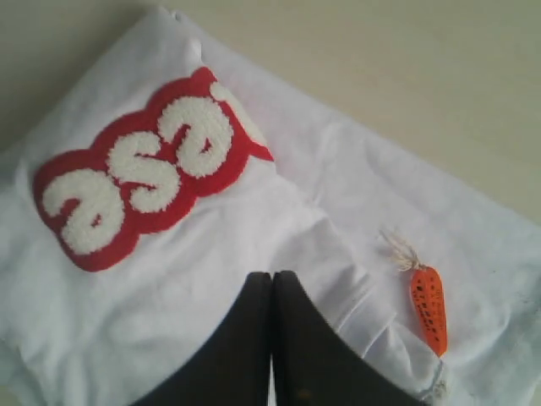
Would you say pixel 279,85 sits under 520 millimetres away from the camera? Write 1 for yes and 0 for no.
1

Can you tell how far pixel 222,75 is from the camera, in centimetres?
27.4

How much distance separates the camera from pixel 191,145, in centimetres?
25.6

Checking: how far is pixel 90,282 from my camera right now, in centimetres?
24.6

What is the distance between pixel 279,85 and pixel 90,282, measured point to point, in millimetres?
167

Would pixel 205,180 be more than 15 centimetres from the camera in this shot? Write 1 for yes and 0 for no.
1

